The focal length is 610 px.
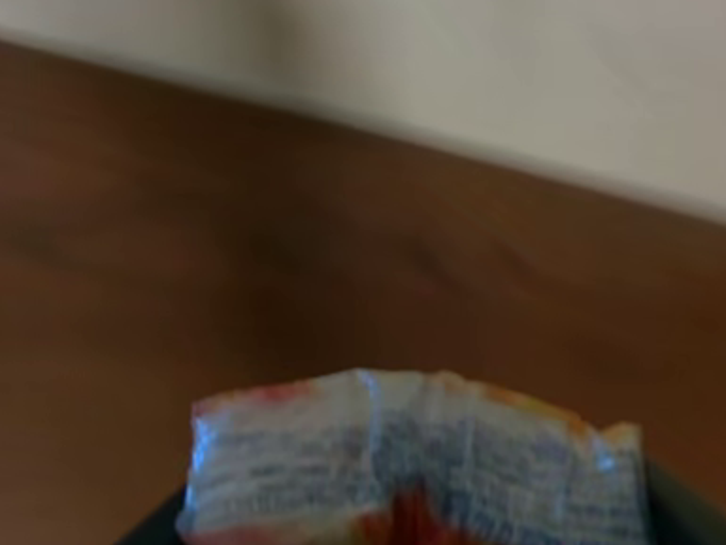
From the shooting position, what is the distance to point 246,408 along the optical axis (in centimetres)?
8.1

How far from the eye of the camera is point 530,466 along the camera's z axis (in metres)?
0.07

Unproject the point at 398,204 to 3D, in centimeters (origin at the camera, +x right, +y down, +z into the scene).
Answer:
(2.5, -4.6, 41.8)

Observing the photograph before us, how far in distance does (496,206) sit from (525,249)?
0.131 feet

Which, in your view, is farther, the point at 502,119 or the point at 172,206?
the point at 502,119

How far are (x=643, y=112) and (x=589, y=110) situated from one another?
3.9cm

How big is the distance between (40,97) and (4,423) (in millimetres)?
166

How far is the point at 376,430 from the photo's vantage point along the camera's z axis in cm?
7.6

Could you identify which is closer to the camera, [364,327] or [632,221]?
[364,327]

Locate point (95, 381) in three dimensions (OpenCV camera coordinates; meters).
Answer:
(-0.131, 0.054, 0.311)

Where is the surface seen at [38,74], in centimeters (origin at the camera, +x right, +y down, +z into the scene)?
(-17.0, -10.4, 33.4)

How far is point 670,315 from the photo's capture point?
523 mm

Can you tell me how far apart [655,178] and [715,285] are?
5.76 inches

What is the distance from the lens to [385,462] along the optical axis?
0.07m

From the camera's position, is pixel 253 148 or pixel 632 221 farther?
pixel 632 221

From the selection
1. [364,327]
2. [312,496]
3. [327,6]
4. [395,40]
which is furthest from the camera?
[364,327]

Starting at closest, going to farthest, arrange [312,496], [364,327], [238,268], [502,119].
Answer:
[312,496], [238,268], [364,327], [502,119]

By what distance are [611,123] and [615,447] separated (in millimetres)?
384

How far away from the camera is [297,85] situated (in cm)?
37.2

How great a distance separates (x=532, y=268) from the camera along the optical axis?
460mm

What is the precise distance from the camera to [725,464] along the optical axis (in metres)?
0.51

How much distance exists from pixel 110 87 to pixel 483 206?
0.26 m

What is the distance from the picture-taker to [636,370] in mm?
488
